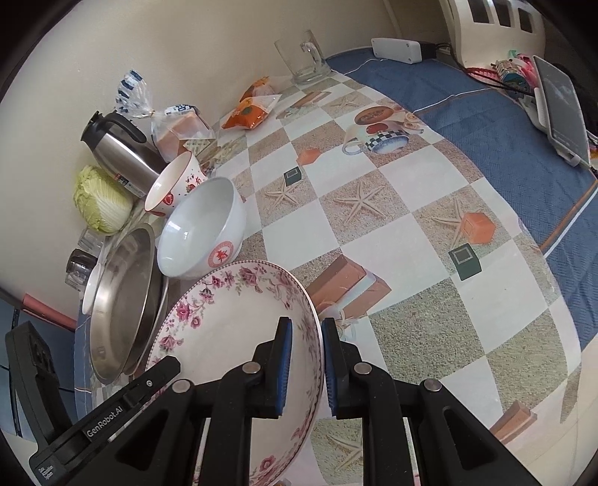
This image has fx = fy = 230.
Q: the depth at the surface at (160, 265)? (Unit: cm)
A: 20.6
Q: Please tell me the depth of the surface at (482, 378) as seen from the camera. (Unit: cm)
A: 9.2
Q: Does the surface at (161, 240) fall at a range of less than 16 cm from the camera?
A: Nope
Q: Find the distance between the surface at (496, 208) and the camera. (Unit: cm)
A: 13.6
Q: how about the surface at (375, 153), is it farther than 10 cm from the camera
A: Yep
